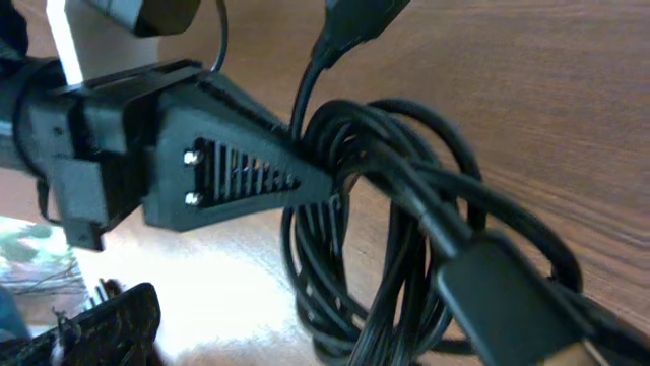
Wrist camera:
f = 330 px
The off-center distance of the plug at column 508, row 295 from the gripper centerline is 37 millimetres right.
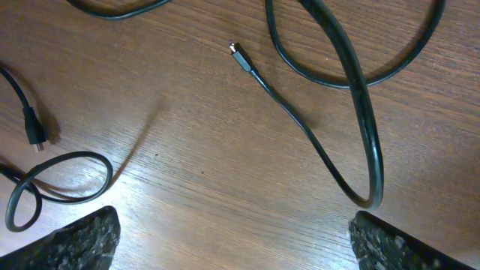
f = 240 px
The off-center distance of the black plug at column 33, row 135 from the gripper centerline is 242 millimetres left.
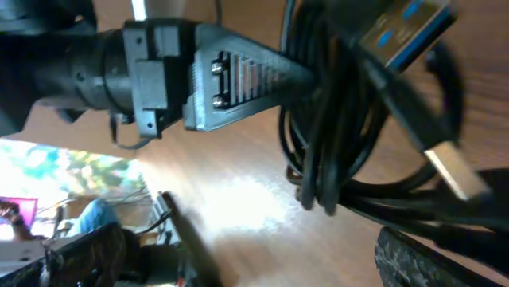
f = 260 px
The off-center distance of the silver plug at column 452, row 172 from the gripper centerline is 63 millimetres right.
